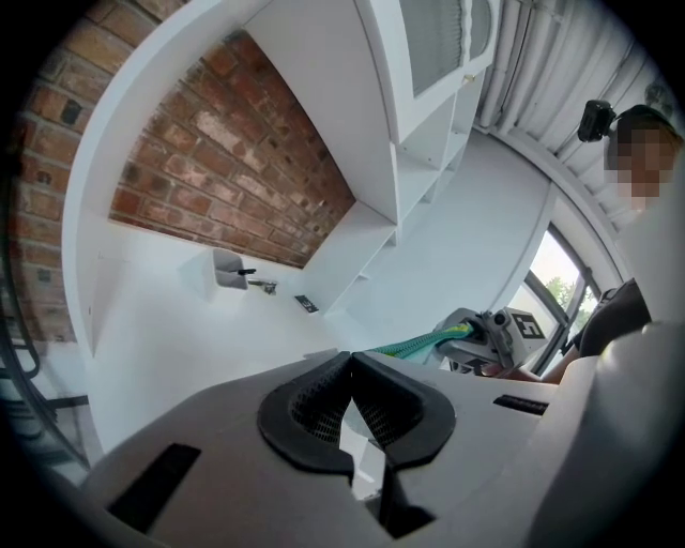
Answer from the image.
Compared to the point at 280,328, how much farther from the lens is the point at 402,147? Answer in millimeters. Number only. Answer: 162
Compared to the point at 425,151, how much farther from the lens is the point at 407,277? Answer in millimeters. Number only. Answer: 403
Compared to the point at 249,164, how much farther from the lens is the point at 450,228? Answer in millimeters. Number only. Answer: 558
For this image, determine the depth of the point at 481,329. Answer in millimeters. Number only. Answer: 202
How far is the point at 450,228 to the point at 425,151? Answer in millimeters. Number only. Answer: 546
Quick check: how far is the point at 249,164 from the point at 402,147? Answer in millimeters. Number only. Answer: 636
